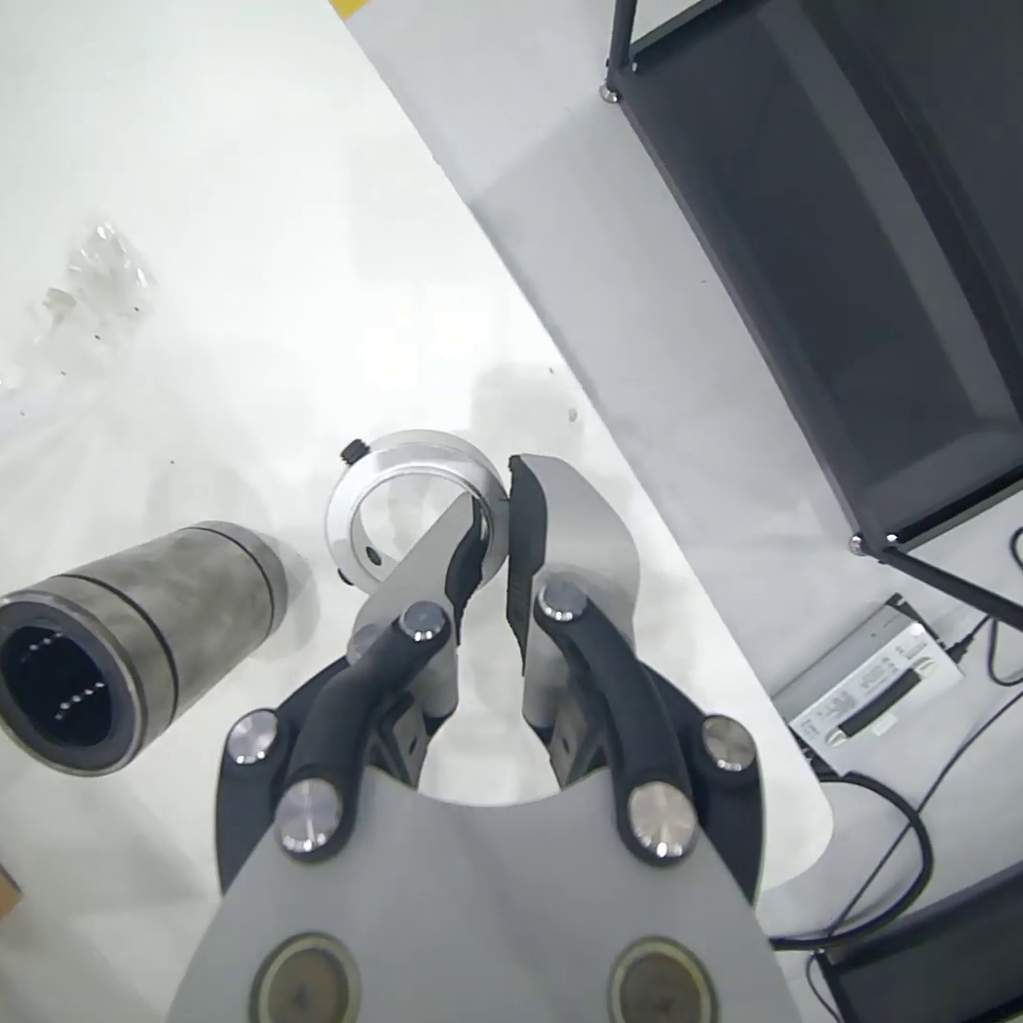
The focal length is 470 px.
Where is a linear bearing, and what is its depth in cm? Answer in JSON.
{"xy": [126, 650], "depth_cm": 10.7}
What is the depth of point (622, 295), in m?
0.685
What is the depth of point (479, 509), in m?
0.124
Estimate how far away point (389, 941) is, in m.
0.047
